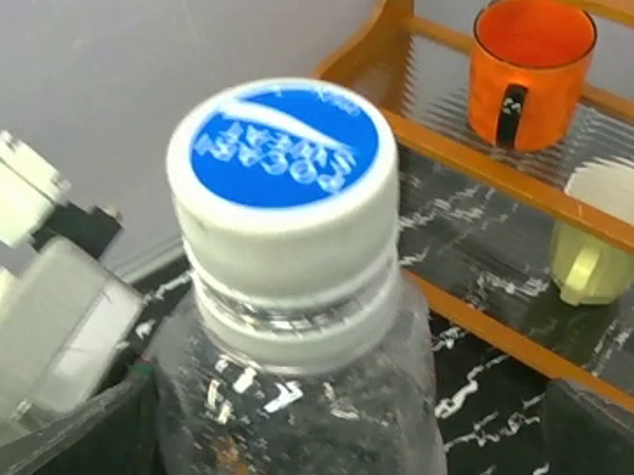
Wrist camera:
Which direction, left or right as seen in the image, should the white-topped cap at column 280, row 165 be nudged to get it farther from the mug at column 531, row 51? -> Left.
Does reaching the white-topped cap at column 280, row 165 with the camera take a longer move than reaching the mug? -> No.
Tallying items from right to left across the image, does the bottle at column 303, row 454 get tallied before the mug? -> No.
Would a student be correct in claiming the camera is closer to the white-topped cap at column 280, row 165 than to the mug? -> Yes.
